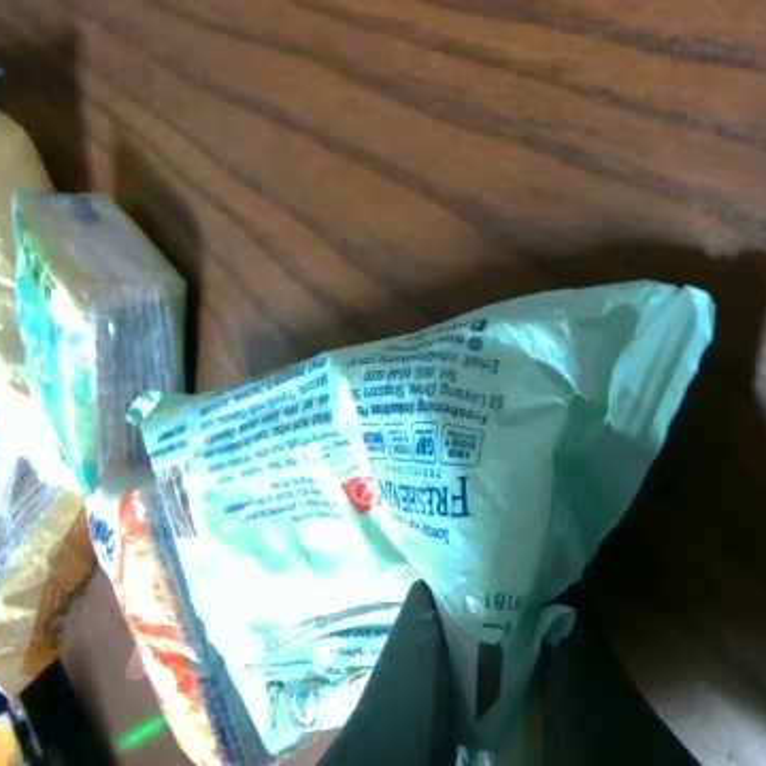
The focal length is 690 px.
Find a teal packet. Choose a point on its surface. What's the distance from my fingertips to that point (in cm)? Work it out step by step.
Where the fingertips would meet: pixel (475, 633), depth ≈ 9.5 cm
Teal packet: pixel (96, 284), depth ≈ 15.0 cm
Forward = object depth - fingertip depth = 15.0 - 9.5 = 5.5 cm
Right of the fingertips ≈ -8.3 cm
Down from the fingertips ≈ -5.6 cm
Distance = √(forward² + right² + down²) = √(5.5² + (-8.3)² + (-5.6)²) = 11.4 cm
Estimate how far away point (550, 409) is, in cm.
7.6
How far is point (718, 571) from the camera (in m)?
0.082
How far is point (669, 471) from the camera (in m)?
0.083
